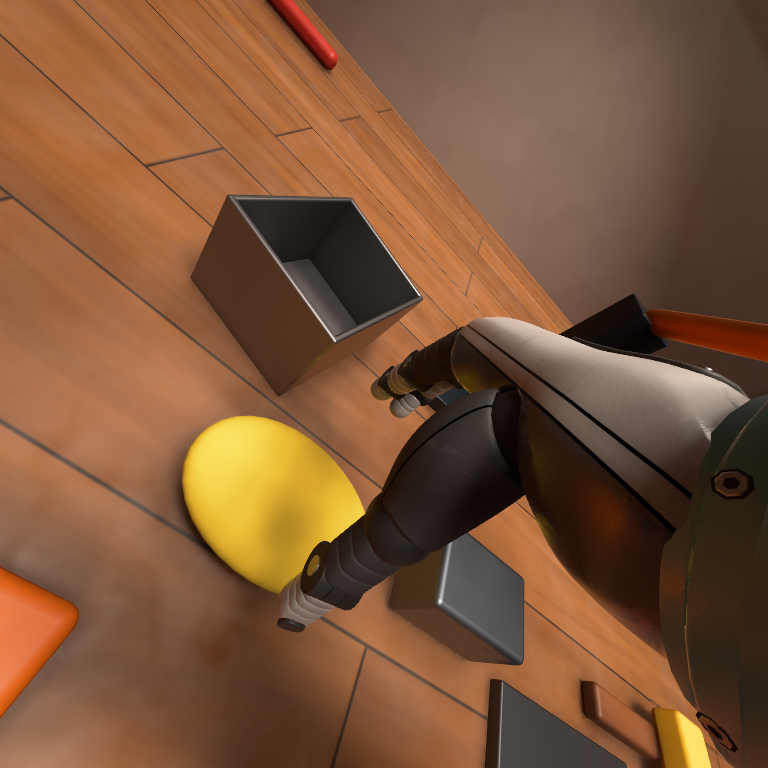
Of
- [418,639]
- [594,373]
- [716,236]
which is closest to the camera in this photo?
[594,373]

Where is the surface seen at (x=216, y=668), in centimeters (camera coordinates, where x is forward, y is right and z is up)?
(17.2, -8.2, -14.0)

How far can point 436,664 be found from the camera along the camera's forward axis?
0.821 feet

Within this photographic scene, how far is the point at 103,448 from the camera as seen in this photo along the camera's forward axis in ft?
0.60

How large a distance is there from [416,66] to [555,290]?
1641 millimetres

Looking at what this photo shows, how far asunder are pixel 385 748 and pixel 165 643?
0.14m

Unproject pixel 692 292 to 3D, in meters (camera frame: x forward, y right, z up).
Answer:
(2.300, 2.018, 0.599)

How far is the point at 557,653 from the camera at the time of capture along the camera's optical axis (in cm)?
33.8

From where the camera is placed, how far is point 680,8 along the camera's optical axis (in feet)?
5.26

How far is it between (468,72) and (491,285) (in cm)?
200.1

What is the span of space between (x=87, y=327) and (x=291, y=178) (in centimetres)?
29.5

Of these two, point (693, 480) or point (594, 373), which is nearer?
point (693, 480)

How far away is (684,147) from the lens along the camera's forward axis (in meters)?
1.89

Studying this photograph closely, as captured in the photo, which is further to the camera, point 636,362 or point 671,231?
point 671,231

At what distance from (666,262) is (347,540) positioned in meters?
2.91

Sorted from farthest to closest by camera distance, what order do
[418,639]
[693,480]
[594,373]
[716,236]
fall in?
[716,236] > [418,639] > [594,373] > [693,480]

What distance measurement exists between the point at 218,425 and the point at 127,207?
18.8 centimetres

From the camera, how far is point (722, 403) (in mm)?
57

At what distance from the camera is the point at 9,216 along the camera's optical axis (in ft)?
0.66

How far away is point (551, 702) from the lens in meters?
0.30

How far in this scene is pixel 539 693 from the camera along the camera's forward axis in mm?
301

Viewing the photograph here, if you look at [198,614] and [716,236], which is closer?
[198,614]

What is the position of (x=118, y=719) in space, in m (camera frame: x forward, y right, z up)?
(0.145, -0.110, -0.139)
